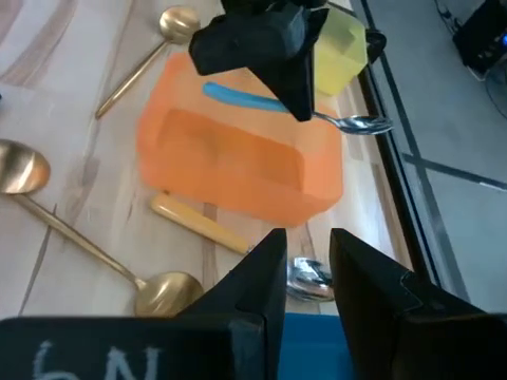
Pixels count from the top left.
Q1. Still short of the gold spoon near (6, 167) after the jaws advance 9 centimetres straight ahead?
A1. Yes.

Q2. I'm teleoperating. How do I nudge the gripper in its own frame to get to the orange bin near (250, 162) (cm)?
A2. The TCP reaches the orange bin near (250, 162) after a tool-frame translation of 4.7 centimetres left, 5.2 centimetres down and 27.0 centimetres forward.

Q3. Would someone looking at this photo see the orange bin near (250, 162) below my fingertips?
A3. No.

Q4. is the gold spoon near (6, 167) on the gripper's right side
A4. No.

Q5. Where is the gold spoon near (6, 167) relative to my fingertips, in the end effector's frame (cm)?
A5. Shift 22.5 centimetres left, 2.3 centimetres down and 15.6 centimetres forward.

